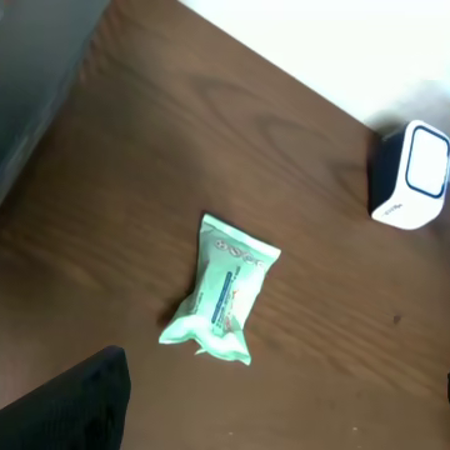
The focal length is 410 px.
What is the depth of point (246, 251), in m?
0.405
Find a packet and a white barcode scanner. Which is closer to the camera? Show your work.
Packet: pixel (238, 258), depth ≈ 38.7 cm
White barcode scanner: pixel (410, 166), depth ≈ 51.1 cm
Depths: 38.7 < 51.1
Closer to the camera: packet
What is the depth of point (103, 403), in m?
0.087
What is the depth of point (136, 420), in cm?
32.5
